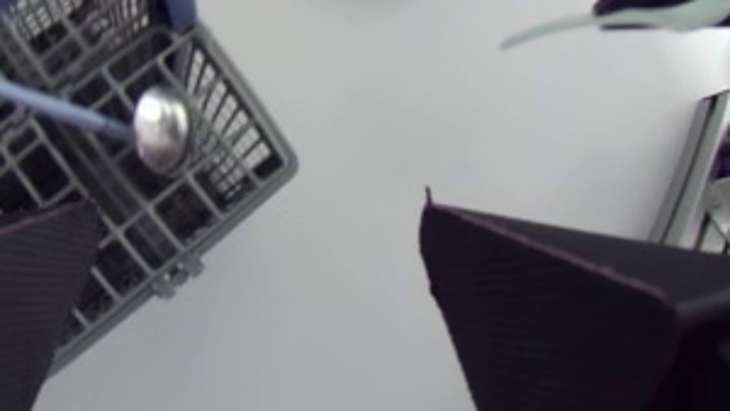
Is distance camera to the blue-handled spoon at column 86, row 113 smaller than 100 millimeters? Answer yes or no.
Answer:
no
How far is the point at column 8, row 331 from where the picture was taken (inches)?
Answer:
about 2.7 inches
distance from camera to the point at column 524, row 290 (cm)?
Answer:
about 7.7 centimeters
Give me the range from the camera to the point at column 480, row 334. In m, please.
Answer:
about 0.090 meters
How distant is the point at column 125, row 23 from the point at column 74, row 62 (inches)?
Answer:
about 0.9 inches
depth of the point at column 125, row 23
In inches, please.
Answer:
about 6.7 inches
